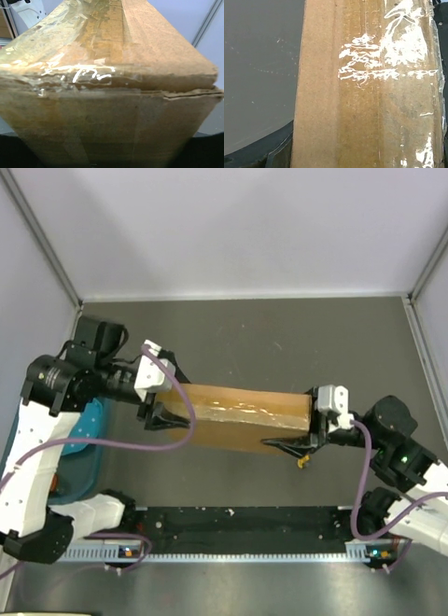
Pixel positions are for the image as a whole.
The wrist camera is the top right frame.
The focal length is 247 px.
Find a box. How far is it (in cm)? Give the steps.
Position in the image: (349, 140)
Endpoints: (297, 83), (443, 83)
Span in the image = 443 - 297 = 146 px
True span ≈ 6.1 cm
Distance from the camera = focal length × true span / span in the image = 247 × 6.1 / 146 = 10.3 cm
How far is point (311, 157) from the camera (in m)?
0.079
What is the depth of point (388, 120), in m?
0.096
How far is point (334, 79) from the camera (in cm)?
10.4
